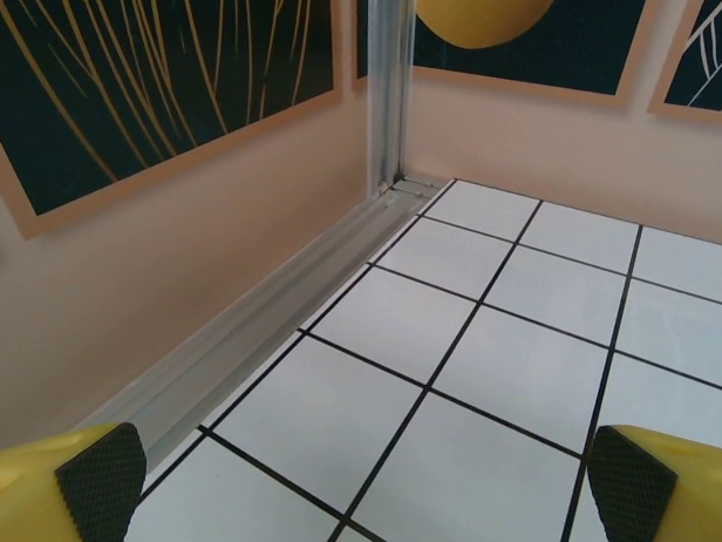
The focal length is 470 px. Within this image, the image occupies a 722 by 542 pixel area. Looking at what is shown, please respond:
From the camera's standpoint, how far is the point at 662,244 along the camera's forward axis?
44.1cm

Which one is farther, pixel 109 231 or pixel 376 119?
pixel 376 119

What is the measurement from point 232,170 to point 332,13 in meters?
0.186

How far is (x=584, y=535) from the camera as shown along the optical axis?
0.231m

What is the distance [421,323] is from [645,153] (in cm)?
29.4

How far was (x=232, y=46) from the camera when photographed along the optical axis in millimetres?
355

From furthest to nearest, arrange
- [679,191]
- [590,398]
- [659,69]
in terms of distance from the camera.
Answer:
[679,191], [659,69], [590,398]

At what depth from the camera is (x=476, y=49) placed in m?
0.488

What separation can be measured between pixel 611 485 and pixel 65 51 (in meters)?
0.317

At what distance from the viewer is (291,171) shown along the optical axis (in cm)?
45.6

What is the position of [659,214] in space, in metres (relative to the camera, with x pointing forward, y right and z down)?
(0.472, 0.305, -0.058)

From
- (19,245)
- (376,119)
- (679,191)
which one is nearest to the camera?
(19,245)

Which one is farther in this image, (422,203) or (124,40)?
(422,203)

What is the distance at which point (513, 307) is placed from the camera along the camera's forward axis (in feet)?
1.217

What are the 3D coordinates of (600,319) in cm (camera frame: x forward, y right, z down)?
(35.8, 18.6, 3.8)

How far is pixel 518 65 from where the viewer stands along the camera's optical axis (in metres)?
0.473

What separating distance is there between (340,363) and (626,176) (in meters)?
0.358

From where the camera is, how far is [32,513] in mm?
65

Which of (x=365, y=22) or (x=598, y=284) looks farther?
(x=365, y=22)

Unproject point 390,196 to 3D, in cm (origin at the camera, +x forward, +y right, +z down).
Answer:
(54.4, 3.5, -8.7)

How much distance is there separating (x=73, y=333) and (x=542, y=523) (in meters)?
0.308

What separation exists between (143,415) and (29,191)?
15.0cm

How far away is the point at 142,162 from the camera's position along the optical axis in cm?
31.7
